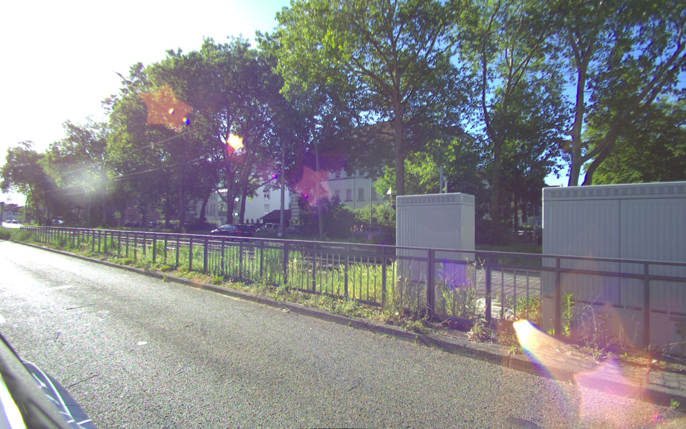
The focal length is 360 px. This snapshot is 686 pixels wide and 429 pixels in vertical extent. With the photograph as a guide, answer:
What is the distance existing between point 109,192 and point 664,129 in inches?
3227

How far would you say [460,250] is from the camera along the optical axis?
14.4 feet

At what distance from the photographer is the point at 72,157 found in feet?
194

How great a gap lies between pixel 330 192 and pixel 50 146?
1812 inches

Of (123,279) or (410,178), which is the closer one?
(123,279)

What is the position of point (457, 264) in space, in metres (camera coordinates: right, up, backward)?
(1.55, -0.64, -4.64)

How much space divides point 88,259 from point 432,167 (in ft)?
106

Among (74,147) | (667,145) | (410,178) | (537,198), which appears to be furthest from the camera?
(74,147)

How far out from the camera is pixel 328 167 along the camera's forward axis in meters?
37.4

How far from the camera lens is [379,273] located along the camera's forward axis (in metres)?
10.3

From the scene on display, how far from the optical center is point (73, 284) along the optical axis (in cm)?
805

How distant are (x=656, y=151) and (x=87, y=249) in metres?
43.0

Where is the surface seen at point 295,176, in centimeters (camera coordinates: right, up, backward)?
(-434, 365, -3662)

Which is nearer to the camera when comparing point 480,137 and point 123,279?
point 123,279

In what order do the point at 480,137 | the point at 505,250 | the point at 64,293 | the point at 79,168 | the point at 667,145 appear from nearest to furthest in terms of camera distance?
the point at 505,250 → the point at 64,293 → the point at 480,137 → the point at 667,145 → the point at 79,168

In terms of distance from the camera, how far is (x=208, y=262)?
9823 millimetres

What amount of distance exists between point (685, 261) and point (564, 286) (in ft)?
18.1

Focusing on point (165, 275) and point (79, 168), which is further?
point (79, 168)

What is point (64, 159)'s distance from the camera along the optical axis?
5723 cm

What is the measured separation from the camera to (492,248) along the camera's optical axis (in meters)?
4.08

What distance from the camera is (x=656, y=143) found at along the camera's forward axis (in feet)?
102

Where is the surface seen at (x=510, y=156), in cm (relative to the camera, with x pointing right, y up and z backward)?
(1443, 459, -2974)

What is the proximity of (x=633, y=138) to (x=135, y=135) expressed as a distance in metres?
45.4
